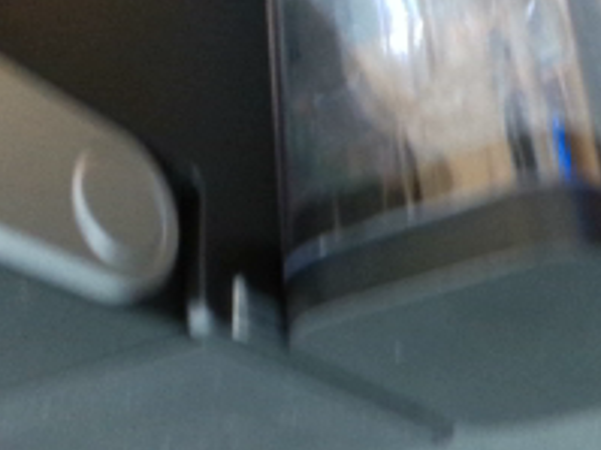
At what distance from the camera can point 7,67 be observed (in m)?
0.157

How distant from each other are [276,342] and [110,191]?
0.173 ft

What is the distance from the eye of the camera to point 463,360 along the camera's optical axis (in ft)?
0.705

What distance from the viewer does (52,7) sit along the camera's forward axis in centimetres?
17.2

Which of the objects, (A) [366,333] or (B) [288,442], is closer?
(A) [366,333]

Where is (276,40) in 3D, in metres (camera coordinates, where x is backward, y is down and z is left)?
(-0.238, -0.048, 0.006)

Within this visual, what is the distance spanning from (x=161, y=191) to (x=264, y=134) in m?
0.047

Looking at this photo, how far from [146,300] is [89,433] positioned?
8.4cm

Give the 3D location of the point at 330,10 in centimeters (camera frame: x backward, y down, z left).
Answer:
(-22.8, -5.3, -0.7)

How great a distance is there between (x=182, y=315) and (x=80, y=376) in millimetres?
35

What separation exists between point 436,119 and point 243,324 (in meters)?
0.059

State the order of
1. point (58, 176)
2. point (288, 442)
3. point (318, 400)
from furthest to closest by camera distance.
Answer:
point (288, 442)
point (318, 400)
point (58, 176)

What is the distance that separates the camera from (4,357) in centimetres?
19.0

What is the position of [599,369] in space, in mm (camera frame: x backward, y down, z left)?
(-227, 36, -74)

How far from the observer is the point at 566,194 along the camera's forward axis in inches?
6.74

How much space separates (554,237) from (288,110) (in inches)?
3.17

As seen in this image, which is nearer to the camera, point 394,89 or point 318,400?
point 394,89

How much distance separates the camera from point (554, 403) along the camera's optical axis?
0.251 meters

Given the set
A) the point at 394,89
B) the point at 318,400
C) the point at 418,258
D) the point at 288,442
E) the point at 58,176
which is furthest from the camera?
the point at 288,442

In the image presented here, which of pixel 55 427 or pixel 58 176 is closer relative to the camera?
pixel 58 176

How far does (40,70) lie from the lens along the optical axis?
0.164 metres

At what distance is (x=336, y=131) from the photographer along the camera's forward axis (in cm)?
20.8

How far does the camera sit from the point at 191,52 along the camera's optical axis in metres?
0.208
